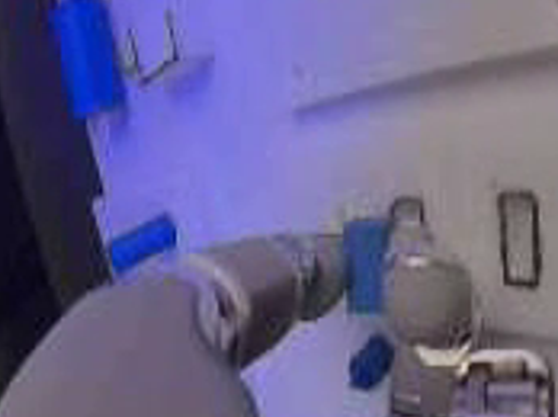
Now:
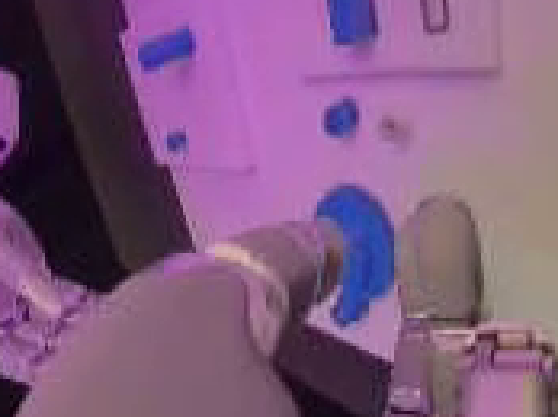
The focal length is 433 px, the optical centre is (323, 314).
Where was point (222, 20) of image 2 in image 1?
[210, 216]
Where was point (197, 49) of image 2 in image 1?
[180, 245]
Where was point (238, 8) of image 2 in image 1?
[232, 204]
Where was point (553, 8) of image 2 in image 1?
out of view
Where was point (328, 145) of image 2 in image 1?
[351, 389]
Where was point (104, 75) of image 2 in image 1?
[77, 238]
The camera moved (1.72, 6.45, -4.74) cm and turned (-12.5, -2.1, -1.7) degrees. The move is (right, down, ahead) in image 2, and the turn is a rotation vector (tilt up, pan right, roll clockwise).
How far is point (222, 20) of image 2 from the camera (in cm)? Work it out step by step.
Same point in image 1: (210, 216)
Lens distortion: too large to triangulate
Estimated depth ~ 25.4 cm
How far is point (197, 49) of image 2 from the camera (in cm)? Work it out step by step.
Same point in image 1: (180, 245)
Lens distortion: too large to triangulate
Estimated depth ~ 28.0 cm
